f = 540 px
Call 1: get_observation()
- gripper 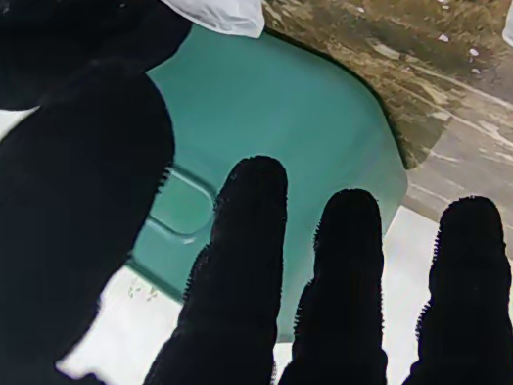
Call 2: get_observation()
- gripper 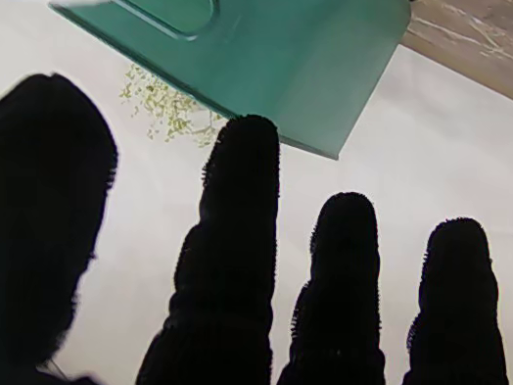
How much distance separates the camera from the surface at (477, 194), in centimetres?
57.5
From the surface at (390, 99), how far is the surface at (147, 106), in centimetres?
35.7
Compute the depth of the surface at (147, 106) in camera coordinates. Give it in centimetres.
79.0
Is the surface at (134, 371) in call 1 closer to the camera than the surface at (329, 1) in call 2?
no
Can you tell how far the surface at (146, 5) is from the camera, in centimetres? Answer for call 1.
24.6
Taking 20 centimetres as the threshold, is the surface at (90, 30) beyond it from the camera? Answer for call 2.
yes
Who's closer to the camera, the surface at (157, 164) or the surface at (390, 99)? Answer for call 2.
surface at (390, 99)
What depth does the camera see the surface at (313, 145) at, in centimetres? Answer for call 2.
40.0
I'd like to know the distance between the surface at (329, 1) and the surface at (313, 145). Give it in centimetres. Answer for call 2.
12.8
